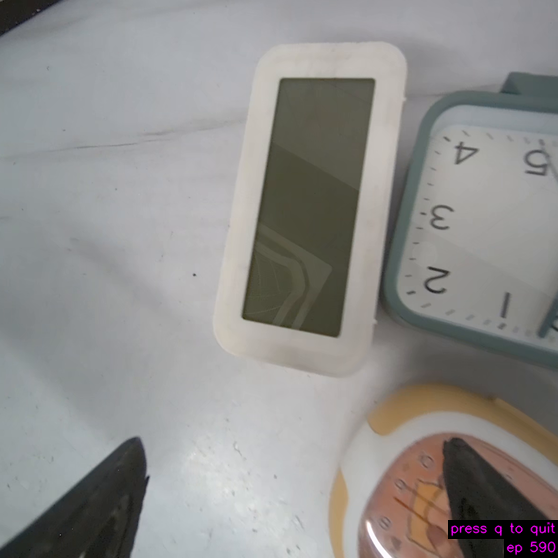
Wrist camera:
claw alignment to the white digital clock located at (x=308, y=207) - right by 0.01 m, up by 0.05 m
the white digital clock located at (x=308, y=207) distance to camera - 0.14 m
